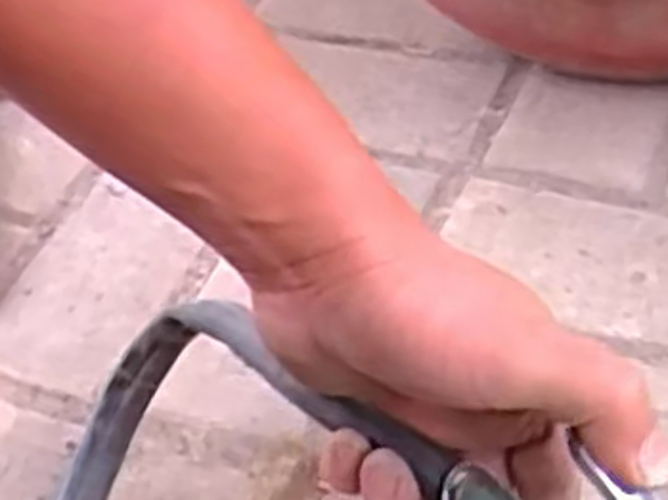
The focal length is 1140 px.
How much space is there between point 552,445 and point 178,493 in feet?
0.662

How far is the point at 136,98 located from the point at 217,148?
2.5 cm

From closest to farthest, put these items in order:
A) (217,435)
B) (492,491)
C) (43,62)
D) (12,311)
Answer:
1. (43,62)
2. (492,491)
3. (217,435)
4. (12,311)

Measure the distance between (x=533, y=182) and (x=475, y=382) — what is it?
1.022 feet

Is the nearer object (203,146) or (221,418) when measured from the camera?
(203,146)

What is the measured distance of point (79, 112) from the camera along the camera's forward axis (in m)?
0.306

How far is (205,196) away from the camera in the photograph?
12.62 inches

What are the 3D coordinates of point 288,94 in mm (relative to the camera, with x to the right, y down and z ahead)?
(-13, -43, 313)

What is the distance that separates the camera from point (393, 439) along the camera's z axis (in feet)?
1.201

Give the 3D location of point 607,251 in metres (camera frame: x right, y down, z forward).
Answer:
(0.135, 0.001, 0.558)

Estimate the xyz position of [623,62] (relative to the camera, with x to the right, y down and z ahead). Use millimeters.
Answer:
(156, -101, 600)

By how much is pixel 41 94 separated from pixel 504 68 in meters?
0.417

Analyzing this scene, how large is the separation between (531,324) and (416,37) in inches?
16.61

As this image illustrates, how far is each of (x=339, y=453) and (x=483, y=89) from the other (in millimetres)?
348

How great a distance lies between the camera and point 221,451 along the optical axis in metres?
0.513

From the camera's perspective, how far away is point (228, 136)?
1.013 feet

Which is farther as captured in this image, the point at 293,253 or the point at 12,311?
the point at 12,311

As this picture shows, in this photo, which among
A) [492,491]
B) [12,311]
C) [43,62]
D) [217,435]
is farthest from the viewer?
[12,311]

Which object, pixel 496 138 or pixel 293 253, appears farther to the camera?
pixel 496 138

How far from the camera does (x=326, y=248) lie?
319 mm

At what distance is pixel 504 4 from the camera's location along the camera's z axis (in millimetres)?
582

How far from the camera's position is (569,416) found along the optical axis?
0.305m

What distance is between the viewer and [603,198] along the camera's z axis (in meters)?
0.589
